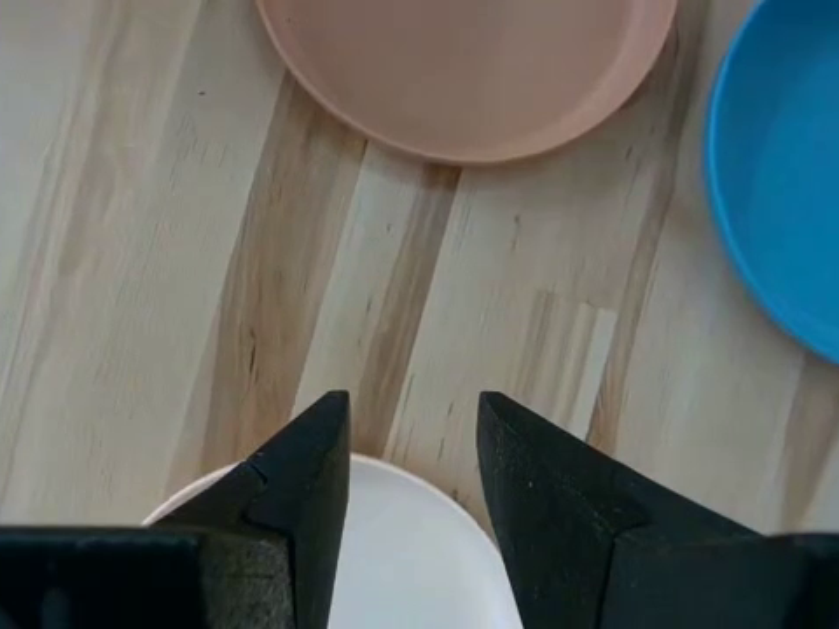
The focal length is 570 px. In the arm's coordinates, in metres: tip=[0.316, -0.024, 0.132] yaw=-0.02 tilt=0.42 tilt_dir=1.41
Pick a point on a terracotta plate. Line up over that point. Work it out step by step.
Terracotta plate: pixel (472, 81)
Spot straight below the gripper: (374, 383)
Offset right in the picture ≈ 0.046 m
Offset up in the picture ≈ 0.137 m
Picture right, in the arm's axes = (cos(yaw), sin(yaw)) = (cos(-0.02), sin(-0.02)) = (1.000, -0.020)
Picture up, in the arm's axes = (-sin(yaw), cos(yaw)) = (0.020, 1.000)
Move = offset right · picture right + offset up · picture up = 0.046 · (1.000, -0.020) + 0.137 · (0.020, 1.000) = (0.049, 0.136) m
Target = tip + move = (0.316, -0.024) + (0.049, 0.136) = (0.365, 0.112) m
Distance to move = √(0.049² + 0.136²) = 0.145 m
Already lined up (within 0.02 m)? 0.145 ≥ 0.02, so no
